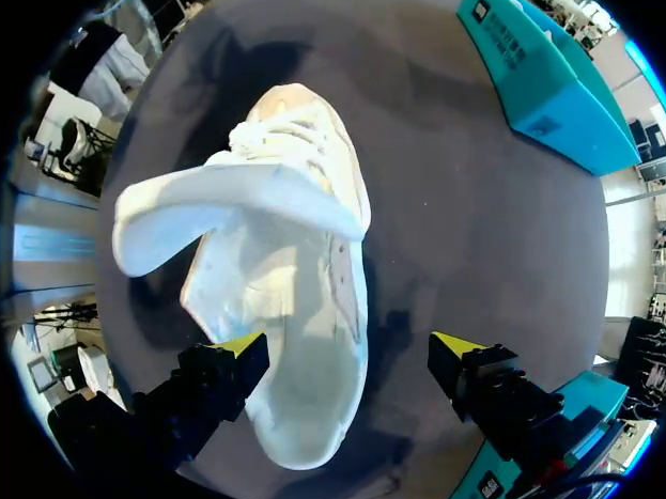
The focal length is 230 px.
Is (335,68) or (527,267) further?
(335,68)

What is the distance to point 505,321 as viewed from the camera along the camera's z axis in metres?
0.191

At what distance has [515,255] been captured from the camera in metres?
0.194

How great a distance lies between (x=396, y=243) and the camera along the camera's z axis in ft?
0.659

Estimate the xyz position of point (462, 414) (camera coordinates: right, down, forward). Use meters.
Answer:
(0.048, 0.063, 0.058)

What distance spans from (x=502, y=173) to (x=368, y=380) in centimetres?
27.9

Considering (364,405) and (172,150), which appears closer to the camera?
(364,405)

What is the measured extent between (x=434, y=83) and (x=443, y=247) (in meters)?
0.213

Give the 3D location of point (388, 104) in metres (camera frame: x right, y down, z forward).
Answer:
(0.059, -0.164, 0.209)

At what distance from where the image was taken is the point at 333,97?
211mm

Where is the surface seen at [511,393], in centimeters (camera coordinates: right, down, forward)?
(5.7, 4.7, 4.4)

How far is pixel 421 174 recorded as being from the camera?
0.203m

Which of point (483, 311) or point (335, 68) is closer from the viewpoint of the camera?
point (483, 311)

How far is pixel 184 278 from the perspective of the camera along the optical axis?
0.208m

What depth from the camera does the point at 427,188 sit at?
0.663ft

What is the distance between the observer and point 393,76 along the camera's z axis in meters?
0.211

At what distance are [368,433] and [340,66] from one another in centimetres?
44.2

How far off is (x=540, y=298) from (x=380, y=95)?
0.319 m

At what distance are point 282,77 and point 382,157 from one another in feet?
0.552

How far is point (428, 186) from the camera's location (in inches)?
7.97

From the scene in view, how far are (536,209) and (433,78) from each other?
21.7 centimetres
